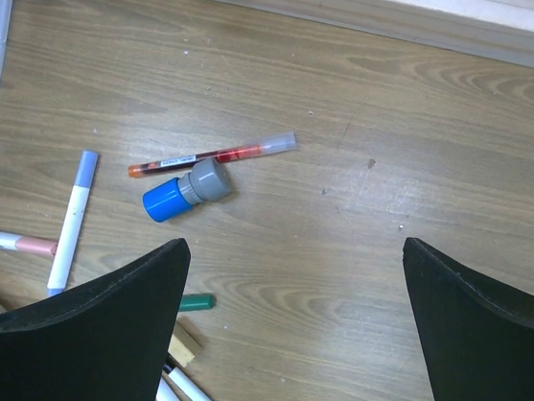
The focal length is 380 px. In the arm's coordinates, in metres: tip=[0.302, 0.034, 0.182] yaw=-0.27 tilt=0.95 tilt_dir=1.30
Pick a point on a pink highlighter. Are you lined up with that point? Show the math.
Pink highlighter: at (17, 243)
Where the gripper would land if lowered vertically: (303, 236)
Error right in the picture ≈ -0.241 m
Error up in the picture ≈ -0.002 m
Picture right, in the arm's axes = (cos(yaw), sin(yaw)) = (cos(-0.27), sin(-0.27)) = (0.964, -0.267)
Picture up, in the arm's axes = (-sin(yaw), cos(yaw)) = (0.267, 0.964)
Move = error right × picture right + error up × picture up = -0.241 × (0.964, -0.267) + (-0.002) × (0.267, 0.964) = (-0.233, 0.062) m
New position = tip + move = (0.302, 0.034) + (-0.233, 0.062) = (0.069, 0.096) m
Length of the move = √((-0.233)² + 0.062²) = 0.241 m
Lined up (within 0.02 m)? 0.241 ≥ 0.02, so no
